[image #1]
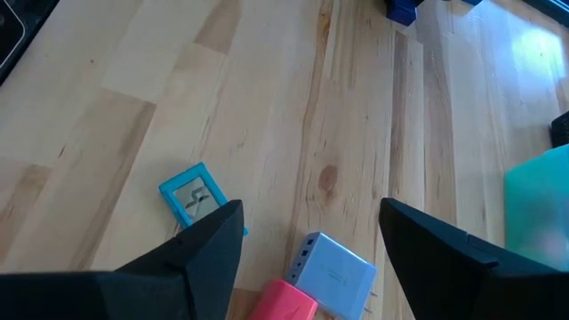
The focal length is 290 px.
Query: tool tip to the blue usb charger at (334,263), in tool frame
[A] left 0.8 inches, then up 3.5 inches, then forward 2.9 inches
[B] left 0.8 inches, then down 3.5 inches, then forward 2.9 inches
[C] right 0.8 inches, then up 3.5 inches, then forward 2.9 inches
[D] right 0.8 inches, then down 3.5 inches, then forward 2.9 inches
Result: D
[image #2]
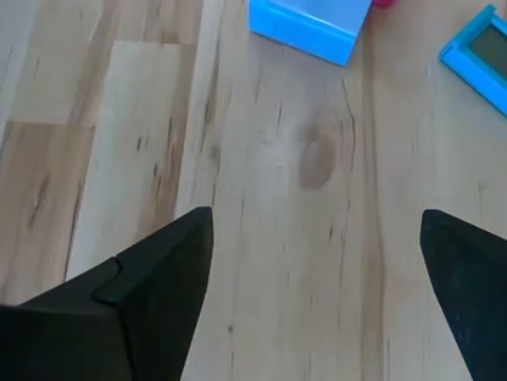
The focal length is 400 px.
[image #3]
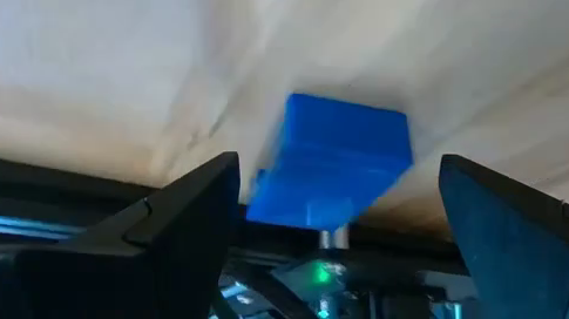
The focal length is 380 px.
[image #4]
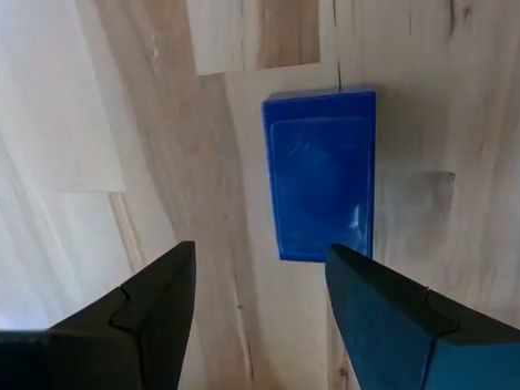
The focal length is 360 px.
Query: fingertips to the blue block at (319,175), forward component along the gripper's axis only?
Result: 0.6 inches
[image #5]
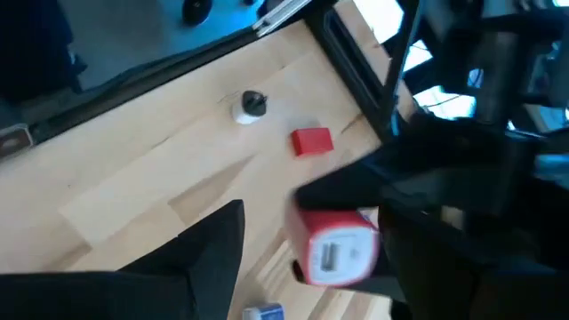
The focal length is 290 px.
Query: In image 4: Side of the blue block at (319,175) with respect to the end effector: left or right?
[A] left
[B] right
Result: B
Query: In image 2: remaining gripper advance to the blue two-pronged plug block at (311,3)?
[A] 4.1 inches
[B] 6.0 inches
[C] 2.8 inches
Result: A
